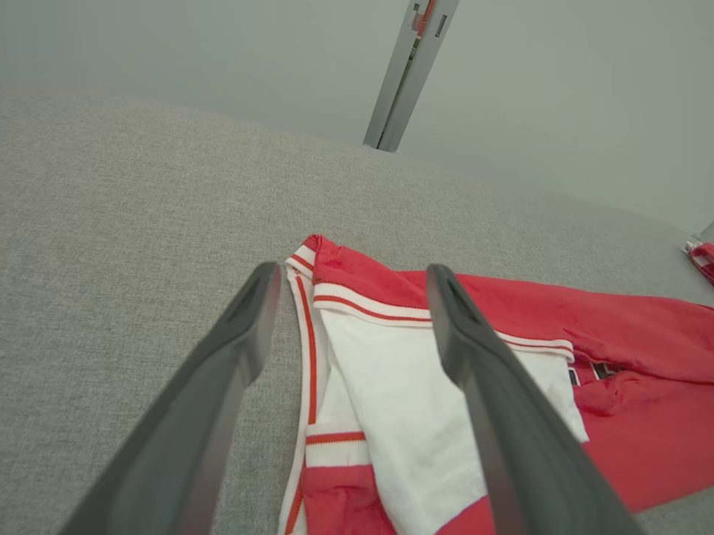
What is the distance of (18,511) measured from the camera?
5.07 inches

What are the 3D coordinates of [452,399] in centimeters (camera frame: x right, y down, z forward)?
(5.1, 7.0, 19.4)

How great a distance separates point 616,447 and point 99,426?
282 mm

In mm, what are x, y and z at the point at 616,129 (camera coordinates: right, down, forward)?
(564, -300, 777)

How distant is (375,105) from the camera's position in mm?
689

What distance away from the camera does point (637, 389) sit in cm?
25.3

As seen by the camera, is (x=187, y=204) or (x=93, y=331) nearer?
(x=93, y=331)

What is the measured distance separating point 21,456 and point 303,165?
28.7 cm

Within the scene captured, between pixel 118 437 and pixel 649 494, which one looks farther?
pixel 649 494

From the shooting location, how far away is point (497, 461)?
6.4cm

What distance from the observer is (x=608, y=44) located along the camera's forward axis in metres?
0.653

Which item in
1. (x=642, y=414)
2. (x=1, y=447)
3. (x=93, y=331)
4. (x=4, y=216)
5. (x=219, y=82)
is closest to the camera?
(x=1, y=447)

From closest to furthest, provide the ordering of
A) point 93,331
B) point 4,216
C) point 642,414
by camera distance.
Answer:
point 93,331 → point 4,216 → point 642,414

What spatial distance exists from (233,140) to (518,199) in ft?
1.114

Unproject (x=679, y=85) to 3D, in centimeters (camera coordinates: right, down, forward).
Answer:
(66.3, -37.3, 72.0)

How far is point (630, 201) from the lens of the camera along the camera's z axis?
921 mm

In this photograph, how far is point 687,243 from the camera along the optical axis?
0.505m

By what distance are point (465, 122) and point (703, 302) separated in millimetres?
499

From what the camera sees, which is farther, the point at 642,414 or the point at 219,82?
the point at 219,82

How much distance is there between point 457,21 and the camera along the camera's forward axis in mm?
603

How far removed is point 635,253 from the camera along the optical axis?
0.437 meters

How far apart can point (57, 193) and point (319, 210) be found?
0.610 feet

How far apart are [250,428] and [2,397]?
11.0cm
